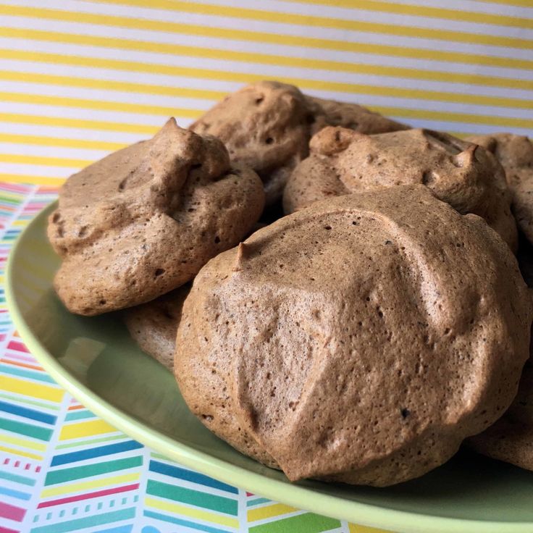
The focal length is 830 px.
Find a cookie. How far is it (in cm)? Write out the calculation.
Pixel: (405, 166)
Edges: (298, 164), (505, 184)
Span in pixels = √((505 − 298)² + (184 − 164)²) = 208 px
True span ≈ 6.0 cm
Depth = focal length × true span / span in pixels = 830 × 6.0 / 208 = 23.9 cm
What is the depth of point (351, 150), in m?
0.247
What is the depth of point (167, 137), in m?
0.248
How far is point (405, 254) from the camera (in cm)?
20.0
